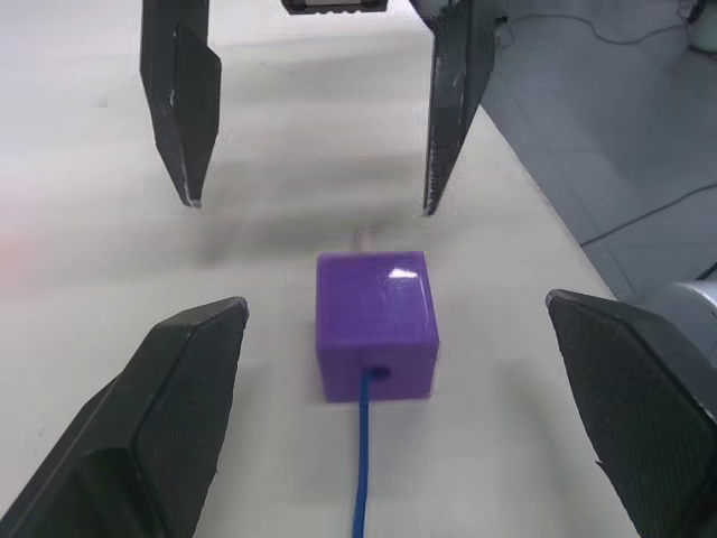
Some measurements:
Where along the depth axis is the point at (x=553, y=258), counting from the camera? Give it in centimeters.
The camera is 15 centimeters from the point at (x=553, y=258).

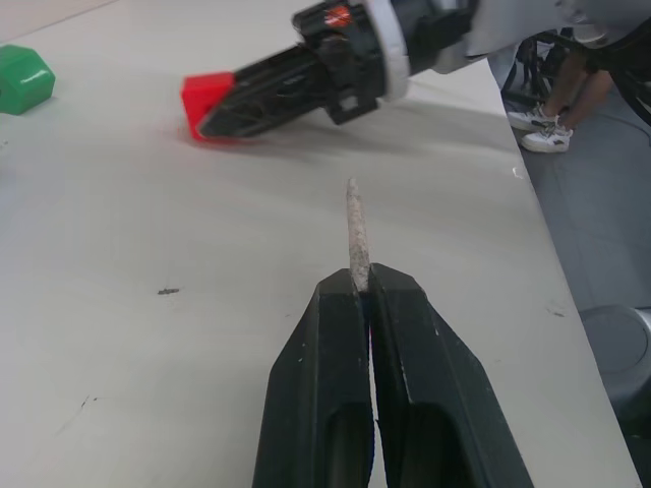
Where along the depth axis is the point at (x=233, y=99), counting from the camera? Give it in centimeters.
The camera is 21 centimeters from the point at (x=233, y=99).

